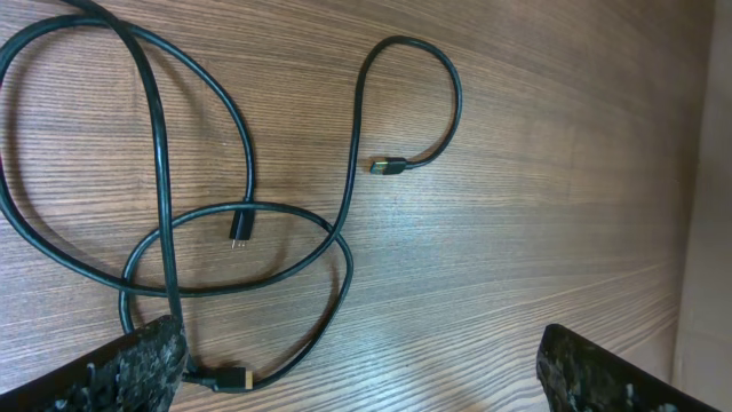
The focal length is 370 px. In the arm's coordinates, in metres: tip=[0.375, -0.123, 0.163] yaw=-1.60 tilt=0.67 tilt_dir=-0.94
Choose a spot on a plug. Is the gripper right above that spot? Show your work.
Plug: at (392, 165)
Spot straight below the gripper: (220, 241)
Error right in the picture ~ 0.134 m
Error up in the picture ~ 0.054 m
Picture right, in the arm's axes = (cos(yaw), sin(yaw)) = (cos(-1.60), sin(-1.60)) = (-0.029, -1.000)
Picture up, in the arm's axes = (-sin(yaw), cos(yaw)) = (1.000, -0.029)
Move = error right * picture right + error up * picture up = 0.134 * (-0.029, -1.000) + 0.054 * (1.000, -0.029) = (0.050, -0.136) m
New position = tip + move = (0.375, -0.123) + (0.050, -0.136) = (0.425, -0.259) m
Length of the move = sqrt(0.050**2 + (-0.136)**2) = 0.145 m
Lined up (within 0.02 m)? 0.145 >= 0.02, so no
